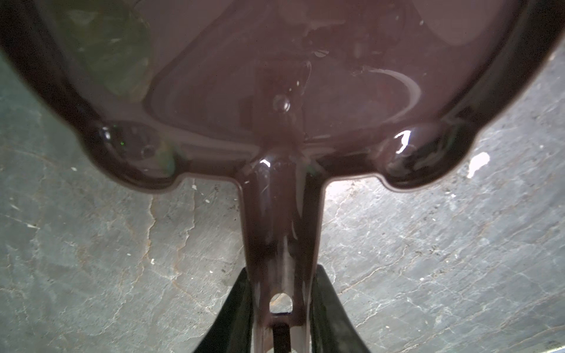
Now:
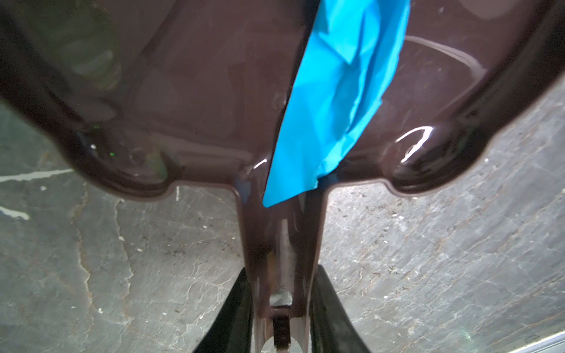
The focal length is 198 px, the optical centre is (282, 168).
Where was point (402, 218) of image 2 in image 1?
[453, 196]
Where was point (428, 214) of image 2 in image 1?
[479, 195]
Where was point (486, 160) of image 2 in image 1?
[541, 147]
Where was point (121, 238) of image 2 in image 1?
[194, 187]
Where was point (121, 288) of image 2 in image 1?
[179, 239]
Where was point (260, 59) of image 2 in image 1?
moved
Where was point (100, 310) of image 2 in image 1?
[152, 260]
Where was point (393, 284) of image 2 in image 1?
[431, 265]
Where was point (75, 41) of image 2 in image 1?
moved
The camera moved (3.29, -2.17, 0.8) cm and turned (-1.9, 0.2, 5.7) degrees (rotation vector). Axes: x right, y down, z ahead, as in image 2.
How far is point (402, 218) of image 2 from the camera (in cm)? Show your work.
Same point in image 1: (453, 196)
Lens distortion: small
Without the rotation = (453, 196) rotated by (1.9, -0.2, -5.7) degrees = (453, 172)
Parallax in x = 453 − 402 = 51 px
Pixels from centre = 453 − 282 = 171 px
Depth = (focal length × move right − pixels from centre × move ahead) / parallax = (198 × 3.29 − 171 × 0.8) / 51 = (651.42 − 136.8) / 51 = 514.62 / 51 = 10.1 cm
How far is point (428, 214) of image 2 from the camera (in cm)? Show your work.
Same point in image 1: (479, 195)
Lens distortion: small
Without the rotation = (479, 195) rotated by (1.9, -0.2, -5.7) degrees = (479, 169)
Parallax in x = 479 − 428 = 51 px
Pixels from centre = 479 − 282 = 197 px
Depth = (focal length × move right − pixels from centre × move ahead) / parallax = (198 × 3.29 − 197 × 0.8) / 51 = (651.42 − 157.6) / 51 = 493.82 / 51 = 9.7 cm
